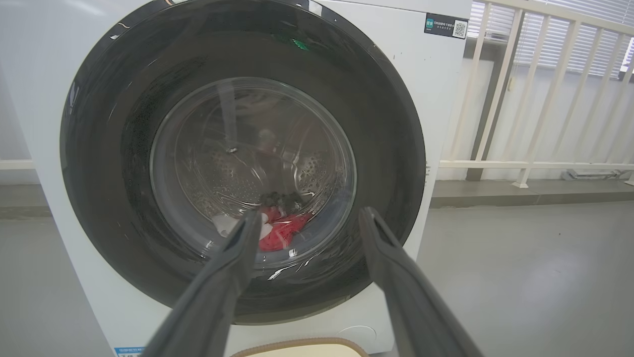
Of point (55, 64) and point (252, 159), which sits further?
point (252, 159)

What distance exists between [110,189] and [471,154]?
182.0cm

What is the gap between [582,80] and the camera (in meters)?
1.34

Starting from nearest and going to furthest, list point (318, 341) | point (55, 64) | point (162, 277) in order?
point (55, 64)
point (162, 277)
point (318, 341)

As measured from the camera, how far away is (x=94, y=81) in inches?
10.49

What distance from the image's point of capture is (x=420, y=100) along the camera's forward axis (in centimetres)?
36.5

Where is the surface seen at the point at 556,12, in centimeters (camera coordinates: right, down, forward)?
(123.4, -86.0, 119.6)

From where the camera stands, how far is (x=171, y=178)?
0.39 metres

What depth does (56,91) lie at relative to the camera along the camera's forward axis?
0.29 meters

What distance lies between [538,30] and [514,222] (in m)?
1.03

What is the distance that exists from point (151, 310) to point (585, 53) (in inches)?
88.00

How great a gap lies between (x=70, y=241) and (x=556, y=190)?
7.159 feet

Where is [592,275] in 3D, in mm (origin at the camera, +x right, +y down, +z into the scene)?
(1076, 374, 864)

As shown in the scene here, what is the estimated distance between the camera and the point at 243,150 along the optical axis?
0.42 meters

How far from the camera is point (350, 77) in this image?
304 mm

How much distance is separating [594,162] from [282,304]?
2308 millimetres

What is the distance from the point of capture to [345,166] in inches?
15.79

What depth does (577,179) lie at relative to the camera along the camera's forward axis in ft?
5.38

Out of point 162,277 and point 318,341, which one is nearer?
point 162,277

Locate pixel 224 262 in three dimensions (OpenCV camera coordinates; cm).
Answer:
(-2.9, 2.7, 7.6)

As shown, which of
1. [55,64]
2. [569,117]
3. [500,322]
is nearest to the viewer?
[55,64]

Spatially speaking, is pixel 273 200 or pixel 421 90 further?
pixel 273 200

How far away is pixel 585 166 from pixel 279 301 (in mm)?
2222
